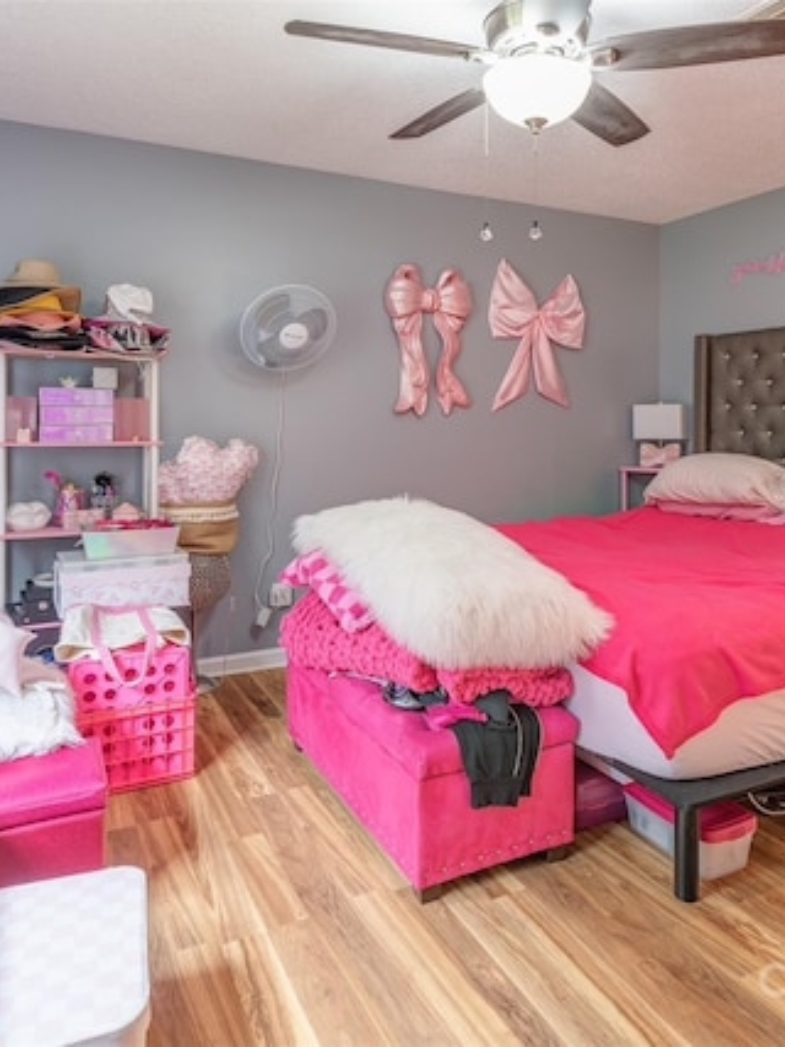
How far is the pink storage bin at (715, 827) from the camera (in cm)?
188.2
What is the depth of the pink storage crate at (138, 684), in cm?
226.6
